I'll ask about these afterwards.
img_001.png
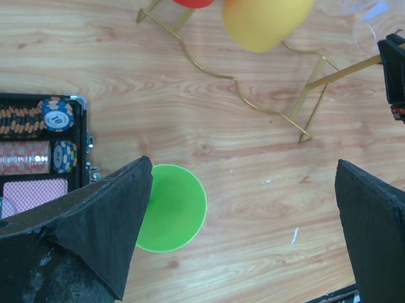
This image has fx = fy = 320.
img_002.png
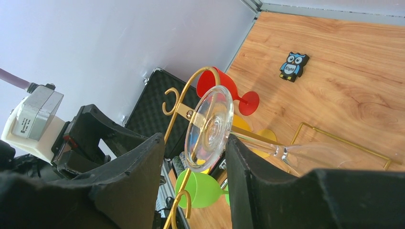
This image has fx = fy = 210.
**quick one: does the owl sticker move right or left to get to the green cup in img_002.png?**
left

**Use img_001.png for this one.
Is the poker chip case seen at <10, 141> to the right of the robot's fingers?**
no

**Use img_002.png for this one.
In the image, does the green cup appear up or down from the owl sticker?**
down

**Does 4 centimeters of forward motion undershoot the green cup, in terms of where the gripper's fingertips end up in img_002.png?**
yes

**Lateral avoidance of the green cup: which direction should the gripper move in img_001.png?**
right

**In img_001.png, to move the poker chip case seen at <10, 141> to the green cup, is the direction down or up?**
down

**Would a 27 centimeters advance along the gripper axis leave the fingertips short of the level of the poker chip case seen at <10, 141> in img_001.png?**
no

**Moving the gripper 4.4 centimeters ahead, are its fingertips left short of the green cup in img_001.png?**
yes

